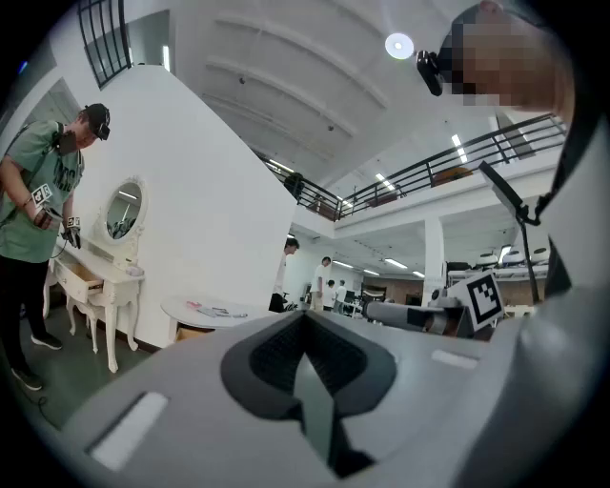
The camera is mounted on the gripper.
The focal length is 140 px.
When point <266, 355> and point <208, 127> are compared by camera distance, the farther is point <208, 127>.
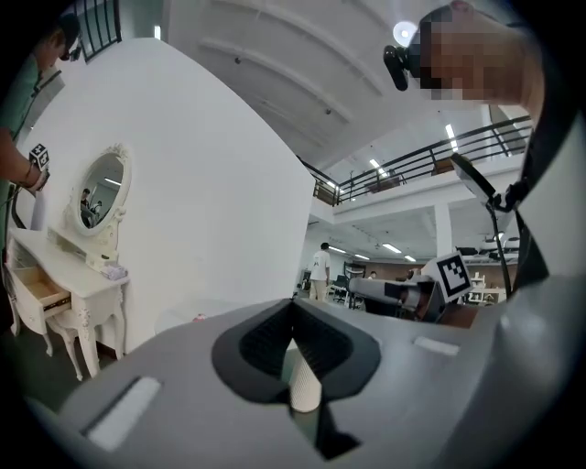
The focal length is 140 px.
When point <212, 325> and point <409, 223> are compared by camera distance, the farther is point <409, 223>.
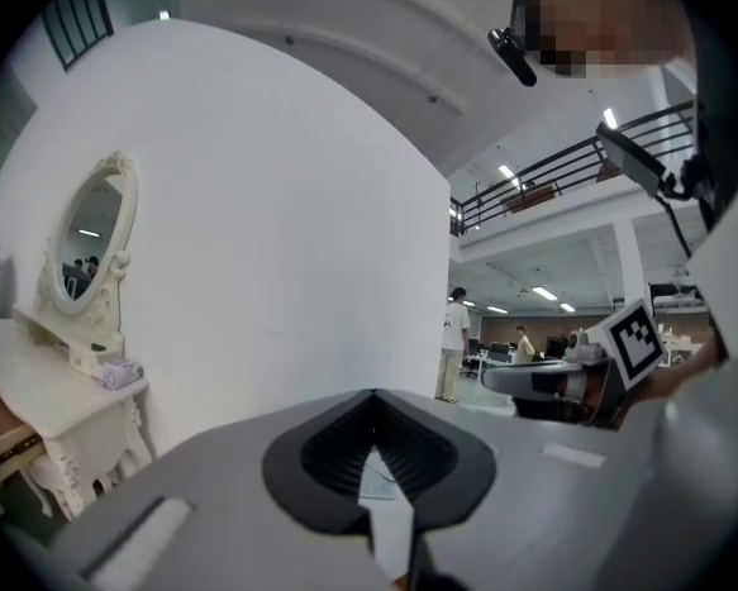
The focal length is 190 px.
When point <515, 206> and point <513, 148> are compared by camera distance, the farther is point <513, 148>.
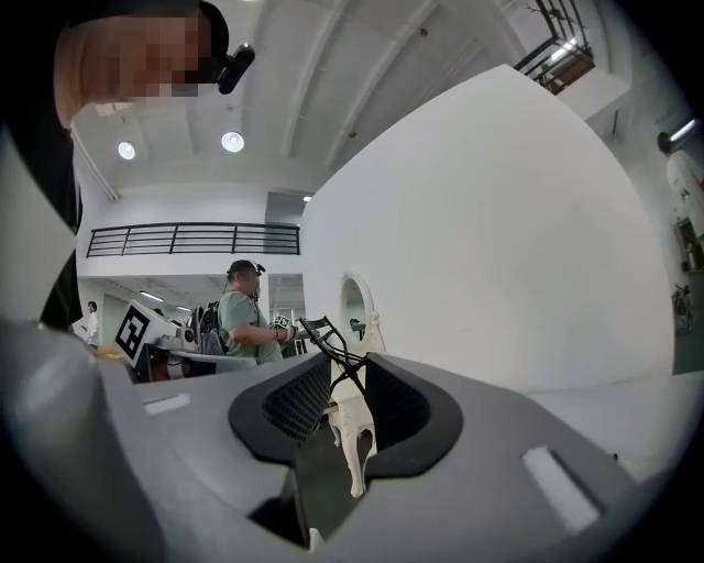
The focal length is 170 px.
When point <300, 238> and point <407, 210> are compared by camera distance, the farther is point <300, 238>.
